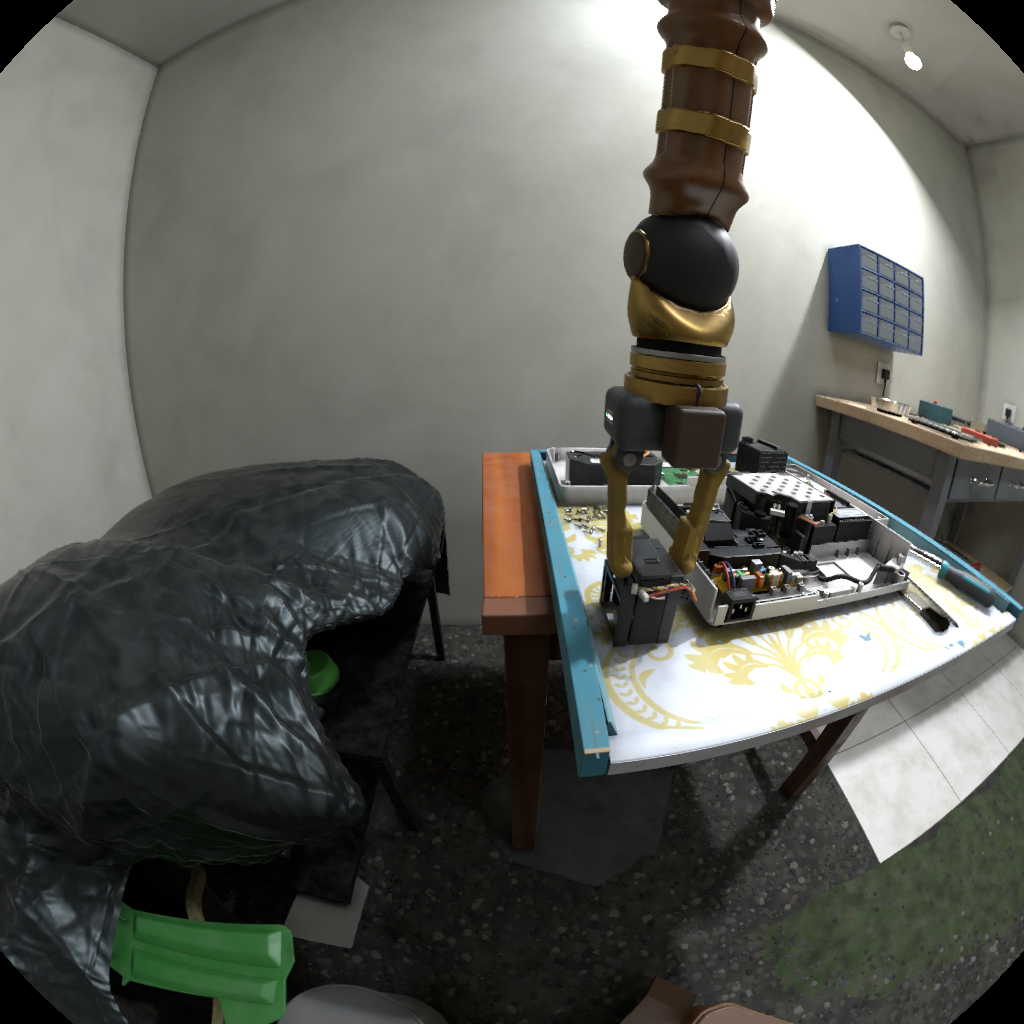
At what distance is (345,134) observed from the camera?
75.7cm

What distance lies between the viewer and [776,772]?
2.430ft

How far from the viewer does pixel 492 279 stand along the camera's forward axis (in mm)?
971

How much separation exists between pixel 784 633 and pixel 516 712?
31.3 centimetres

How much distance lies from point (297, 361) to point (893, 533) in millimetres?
1392

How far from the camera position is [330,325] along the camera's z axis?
1.004 meters

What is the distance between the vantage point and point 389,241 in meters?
0.916

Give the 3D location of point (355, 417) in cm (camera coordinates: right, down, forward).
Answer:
(-46.0, -27.8, 111.4)

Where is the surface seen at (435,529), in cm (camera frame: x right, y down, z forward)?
(-17.0, 3.9, 89.0)

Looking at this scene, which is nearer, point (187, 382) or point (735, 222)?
point (735, 222)

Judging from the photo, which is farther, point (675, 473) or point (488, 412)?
point (488, 412)

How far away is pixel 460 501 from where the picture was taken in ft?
4.011

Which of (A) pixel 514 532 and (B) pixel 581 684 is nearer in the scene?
(B) pixel 581 684

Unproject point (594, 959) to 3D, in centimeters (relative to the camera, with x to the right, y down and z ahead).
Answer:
(15.2, 82.4, 40.6)

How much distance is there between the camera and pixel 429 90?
71.0 cm

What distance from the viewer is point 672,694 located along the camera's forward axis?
25.3 cm

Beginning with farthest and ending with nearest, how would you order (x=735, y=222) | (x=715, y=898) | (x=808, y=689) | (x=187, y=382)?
(x=187, y=382)
(x=735, y=222)
(x=715, y=898)
(x=808, y=689)

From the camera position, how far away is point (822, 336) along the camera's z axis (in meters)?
0.997

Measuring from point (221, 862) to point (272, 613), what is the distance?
0.310 m

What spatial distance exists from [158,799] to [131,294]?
1.687 m

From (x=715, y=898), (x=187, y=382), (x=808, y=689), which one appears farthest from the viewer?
(x=187, y=382)

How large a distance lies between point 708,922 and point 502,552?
860 millimetres

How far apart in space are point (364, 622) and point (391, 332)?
30.35 inches
